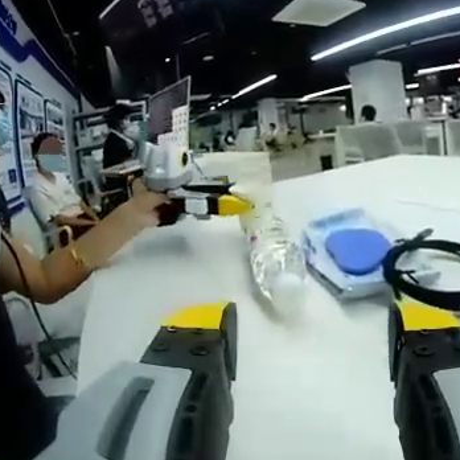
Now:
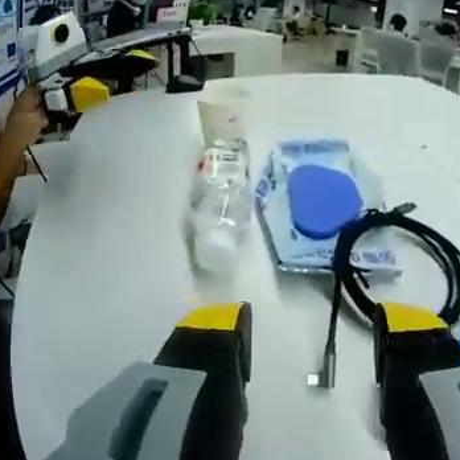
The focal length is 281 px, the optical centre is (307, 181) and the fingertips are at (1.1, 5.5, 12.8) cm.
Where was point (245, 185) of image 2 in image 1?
[294, 244]
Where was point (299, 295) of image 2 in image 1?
[364, 313]
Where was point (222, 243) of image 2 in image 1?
[290, 281]
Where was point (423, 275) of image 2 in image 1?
[458, 272]
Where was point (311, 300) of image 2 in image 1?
[375, 313]
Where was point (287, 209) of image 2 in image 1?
[332, 262]
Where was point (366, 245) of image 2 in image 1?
[406, 263]
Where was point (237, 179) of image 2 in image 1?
[285, 239]
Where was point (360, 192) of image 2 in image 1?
[385, 236]
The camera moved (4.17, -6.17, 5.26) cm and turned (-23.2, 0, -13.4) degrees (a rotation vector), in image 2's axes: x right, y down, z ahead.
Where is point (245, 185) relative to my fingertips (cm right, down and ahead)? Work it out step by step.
Match in image 1: (294, 244)
Lens distortion: small
With the camera's turn undone = (294, 244) rotated by (23.2, 0, 13.4) degrees = (293, 125)
Disparity in y = 125 - 185 = -60 px
Pixels from centre = 125 - 181 = -56 px
Depth = (focal length · move down - pixels from centre · move ahead) / disparity = (281 · (-6.17) - (-56) · 5.26) / (-60) = (-1733.77 - (-294.56)) / (-60) = -1439.21 / (-60) = 24.0 cm
Right of the camera = (x - centre x) · depth / focal length = (245 - 307) · 24.0 / 281 = -5.3 cm
Down from the camera = (y - centre y) · depth / focal length = (185 - 181) · 24.0 / 281 = 0.3 cm
From the fingertips = (right, down, depth) - fingertips = (-5.3, 0.3, 24.0) - (1.1, 5.5, 12.8) = (-6.4, -5.2, 11.2) cm
Between the fingers? no
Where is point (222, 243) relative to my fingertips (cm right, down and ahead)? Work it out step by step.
Match in image 1: (290, 281)
Lens distortion: small
With the camera's turn undone = (290, 281) rotated by (23.2, 0, 13.4) degrees = (282, 158)
Disparity in y = 158 - 243 = -85 px
Pixels from centre = 158 - 181 = -23 px
Depth = (focal length · move down - pixels from centre · move ahead) / disparity = (281 · (-6.17) - (-23) · 5.26) / (-85) = (-1733.77 - (-120.98)) / (-85) = -1612.79 / (-85) = 19.0 cm
Right of the camera ≈ -6.0 cm
Down from the camera ≈ 4.5 cm
From the fingertips = (right, down, depth) - fingertips = (-6.0, 4.5, 19.0) - (1.1, 5.5, 12.8) = (-7.1, -1.0, 6.2) cm
Between the fingers? no
